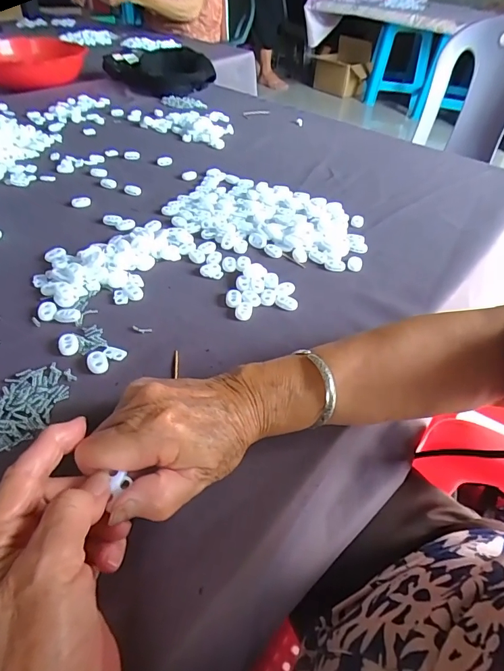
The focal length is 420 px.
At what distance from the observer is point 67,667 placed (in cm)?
15.3

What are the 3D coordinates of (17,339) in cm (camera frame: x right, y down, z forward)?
(-20.1, 0.4, 36.3)

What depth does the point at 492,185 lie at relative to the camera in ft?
2.135

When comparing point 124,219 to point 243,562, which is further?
point 124,219

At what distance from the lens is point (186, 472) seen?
0.234 meters

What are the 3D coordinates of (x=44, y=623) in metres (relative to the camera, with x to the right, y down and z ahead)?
(-0.076, 0.106, 0.155)

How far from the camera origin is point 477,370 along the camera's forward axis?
305 mm

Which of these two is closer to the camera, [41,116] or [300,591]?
[300,591]

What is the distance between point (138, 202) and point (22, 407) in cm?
33.1

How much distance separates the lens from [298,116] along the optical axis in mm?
821

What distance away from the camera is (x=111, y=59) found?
0.930 m

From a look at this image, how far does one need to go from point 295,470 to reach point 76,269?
0.283m

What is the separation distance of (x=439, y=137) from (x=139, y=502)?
246.1 centimetres

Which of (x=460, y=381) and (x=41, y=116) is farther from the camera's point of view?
(x=41, y=116)

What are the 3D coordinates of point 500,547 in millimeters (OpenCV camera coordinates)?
(177, 151, 300)

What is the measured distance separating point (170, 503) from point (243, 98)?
92.5cm

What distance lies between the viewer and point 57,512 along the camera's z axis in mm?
186

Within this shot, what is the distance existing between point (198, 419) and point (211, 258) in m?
0.251

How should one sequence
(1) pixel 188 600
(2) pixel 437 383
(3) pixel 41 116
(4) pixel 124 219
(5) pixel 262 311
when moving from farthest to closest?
(3) pixel 41 116 > (4) pixel 124 219 > (5) pixel 262 311 > (2) pixel 437 383 > (1) pixel 188 600

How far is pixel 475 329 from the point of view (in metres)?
0.311

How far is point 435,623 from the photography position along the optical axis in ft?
0.739

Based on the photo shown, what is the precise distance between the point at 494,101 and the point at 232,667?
58.22 inches

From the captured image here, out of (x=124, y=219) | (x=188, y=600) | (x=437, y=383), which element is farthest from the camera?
(x=124, y=219)
